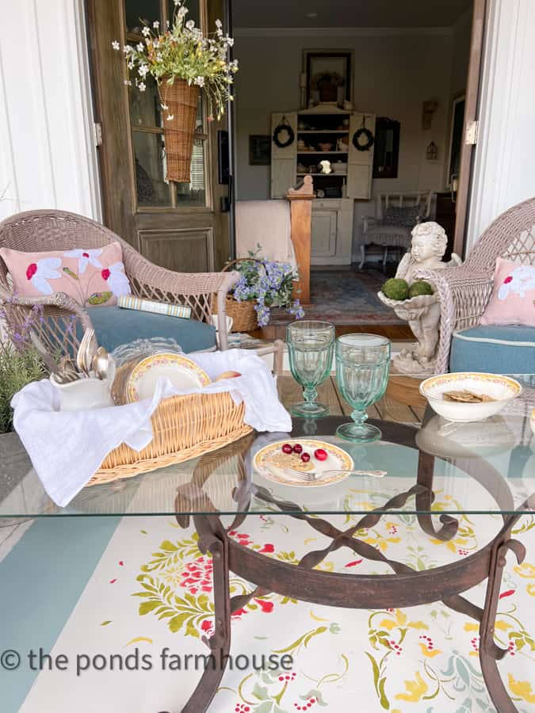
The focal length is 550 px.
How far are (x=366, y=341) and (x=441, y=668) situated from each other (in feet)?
2.32

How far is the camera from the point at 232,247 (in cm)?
363

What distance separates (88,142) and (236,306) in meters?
1.26

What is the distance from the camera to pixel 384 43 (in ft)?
23.1

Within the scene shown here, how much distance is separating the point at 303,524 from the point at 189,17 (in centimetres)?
274

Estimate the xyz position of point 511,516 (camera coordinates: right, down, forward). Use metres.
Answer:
(0.47, 0.31, 1.05)

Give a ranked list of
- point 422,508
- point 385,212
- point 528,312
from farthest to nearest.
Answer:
1. point 385,212
2. point 528,312
3. point 422,508

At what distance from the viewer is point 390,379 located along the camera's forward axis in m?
1.46

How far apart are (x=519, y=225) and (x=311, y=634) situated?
1.99 m

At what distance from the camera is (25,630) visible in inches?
49.9

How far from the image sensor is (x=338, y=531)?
4.43ft

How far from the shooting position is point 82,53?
8.52ft

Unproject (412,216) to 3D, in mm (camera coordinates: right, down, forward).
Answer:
(1730, -1668, 6543)

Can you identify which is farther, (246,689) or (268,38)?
(268,38)

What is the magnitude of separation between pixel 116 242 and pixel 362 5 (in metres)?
5.22

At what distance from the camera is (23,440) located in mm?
901

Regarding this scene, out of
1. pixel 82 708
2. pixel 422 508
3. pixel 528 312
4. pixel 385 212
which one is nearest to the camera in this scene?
pixel 422 508

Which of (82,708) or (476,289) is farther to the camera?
(476,289)

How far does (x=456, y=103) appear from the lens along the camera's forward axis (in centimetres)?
685

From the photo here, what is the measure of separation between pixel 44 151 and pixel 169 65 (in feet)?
2.39

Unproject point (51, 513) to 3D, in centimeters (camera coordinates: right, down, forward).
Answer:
(-34, 25, 86)

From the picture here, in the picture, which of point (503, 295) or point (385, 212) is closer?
point (503, 295)

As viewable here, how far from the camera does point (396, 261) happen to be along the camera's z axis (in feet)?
23.7
